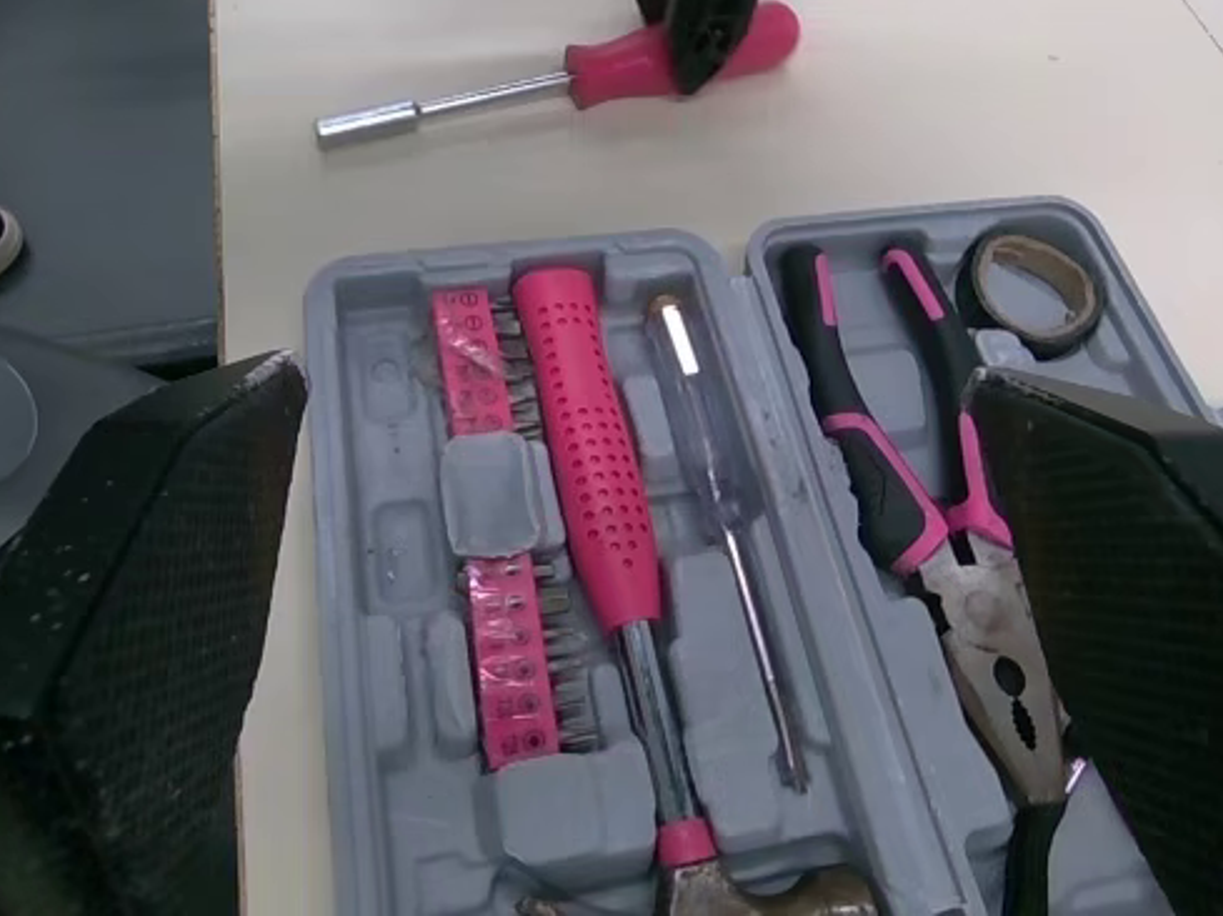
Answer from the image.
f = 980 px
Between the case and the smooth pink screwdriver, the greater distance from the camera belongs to the smooth pink screwdriver.
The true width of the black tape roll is 43 mm.
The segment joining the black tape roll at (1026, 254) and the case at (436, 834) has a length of 240 mm.
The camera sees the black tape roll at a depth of 309 mm.
